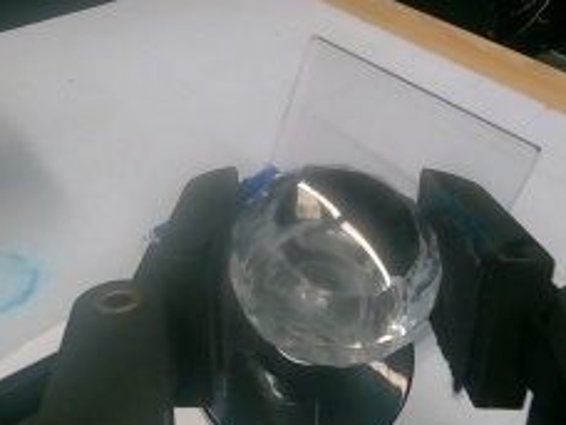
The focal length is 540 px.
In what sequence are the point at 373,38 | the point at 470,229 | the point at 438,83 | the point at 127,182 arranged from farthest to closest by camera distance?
the point at 373,38 → the point at 438,83 → the point at 127,182 → the point at 470,229

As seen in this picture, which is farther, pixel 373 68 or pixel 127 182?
pixel 127 182

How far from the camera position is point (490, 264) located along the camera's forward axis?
77 mm

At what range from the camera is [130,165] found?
355 millimetres

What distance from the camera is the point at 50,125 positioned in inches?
15.23

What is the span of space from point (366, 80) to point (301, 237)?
0.203 m

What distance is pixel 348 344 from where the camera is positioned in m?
0.085

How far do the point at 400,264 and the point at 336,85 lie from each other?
215 millimetres

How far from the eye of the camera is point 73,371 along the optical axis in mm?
61

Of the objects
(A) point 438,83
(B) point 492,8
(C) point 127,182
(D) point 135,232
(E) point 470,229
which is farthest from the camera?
(B) point 492,8

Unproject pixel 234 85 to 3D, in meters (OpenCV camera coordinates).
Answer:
(-0.039, -0.102, 0.430)

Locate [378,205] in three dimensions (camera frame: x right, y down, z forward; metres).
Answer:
(0.016, -0.001, 0.092)

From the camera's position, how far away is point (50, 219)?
1.041 ft

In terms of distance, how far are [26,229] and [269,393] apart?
0.844 feet

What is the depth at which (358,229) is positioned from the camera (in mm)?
90

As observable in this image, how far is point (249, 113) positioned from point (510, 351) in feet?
1.119

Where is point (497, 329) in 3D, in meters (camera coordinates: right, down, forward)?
(0.032, 0.017, 0.079)

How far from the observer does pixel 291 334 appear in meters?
0.085

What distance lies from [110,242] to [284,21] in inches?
12.15

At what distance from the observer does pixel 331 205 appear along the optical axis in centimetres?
9.2

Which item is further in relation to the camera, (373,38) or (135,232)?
(373,38)

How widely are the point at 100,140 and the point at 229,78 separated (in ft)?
0.397

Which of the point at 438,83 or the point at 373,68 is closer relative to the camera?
the point at 373,68
